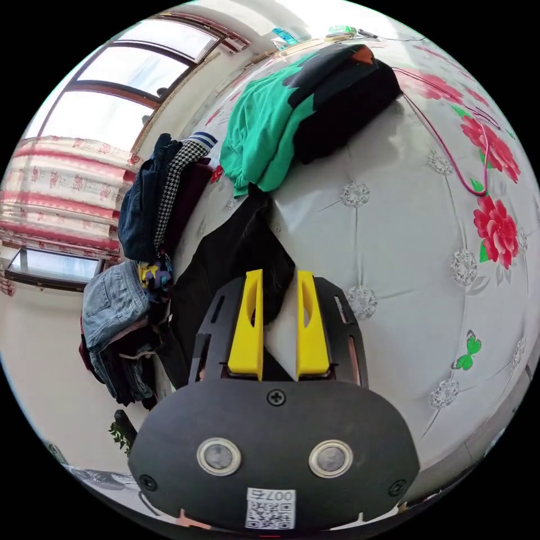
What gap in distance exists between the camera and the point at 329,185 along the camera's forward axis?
0.171 metres

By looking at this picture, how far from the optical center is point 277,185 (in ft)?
0.686

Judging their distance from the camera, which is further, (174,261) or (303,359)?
(174,261)

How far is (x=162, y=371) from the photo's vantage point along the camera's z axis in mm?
556

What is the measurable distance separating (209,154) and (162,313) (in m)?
0.587

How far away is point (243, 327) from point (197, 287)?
0.973 feet

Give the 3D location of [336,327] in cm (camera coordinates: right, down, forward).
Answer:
(3.4, 2.6, 7.4)

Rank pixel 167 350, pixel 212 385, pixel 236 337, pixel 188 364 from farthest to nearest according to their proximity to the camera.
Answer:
1. pixel 167 350
2. pixel 188 364
3. pixel 236 337
4. pixel 212 385

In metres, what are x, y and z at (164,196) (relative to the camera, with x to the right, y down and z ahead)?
(-0.279, -0.211, 0.341)

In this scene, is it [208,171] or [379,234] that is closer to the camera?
[379,234]

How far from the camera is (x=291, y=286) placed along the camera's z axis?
0.627 ft

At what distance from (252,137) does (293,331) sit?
278 millimetres

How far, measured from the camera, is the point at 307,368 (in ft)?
0.192

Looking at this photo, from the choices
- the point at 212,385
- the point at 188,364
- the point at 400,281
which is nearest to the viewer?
the point at 212,385

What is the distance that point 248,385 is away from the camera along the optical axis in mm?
48

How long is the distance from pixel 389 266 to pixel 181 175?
1.628ft

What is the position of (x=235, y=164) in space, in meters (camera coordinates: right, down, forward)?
(-0.069, -0.230, 0.279)

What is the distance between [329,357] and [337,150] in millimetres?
243

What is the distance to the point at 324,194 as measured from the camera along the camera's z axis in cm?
17.5

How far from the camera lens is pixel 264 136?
153 millimetres

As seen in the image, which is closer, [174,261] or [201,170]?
[201,170]

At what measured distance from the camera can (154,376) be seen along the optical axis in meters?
0.674

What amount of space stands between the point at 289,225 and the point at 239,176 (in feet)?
0.475
